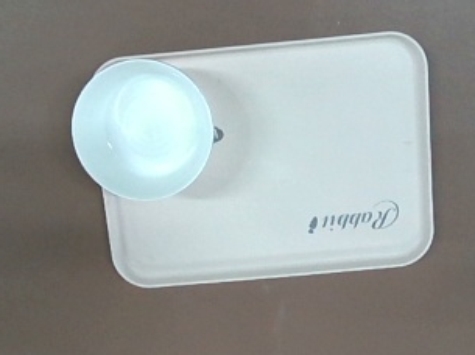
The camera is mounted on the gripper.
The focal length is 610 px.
1. will need to grip the white bowl at column 142, row 123, how wide is it
11.7 cm, roughly.
2. How far does the camera sit from the white bowl at column 142, row 123?
I'd estimate 54.0 cm.
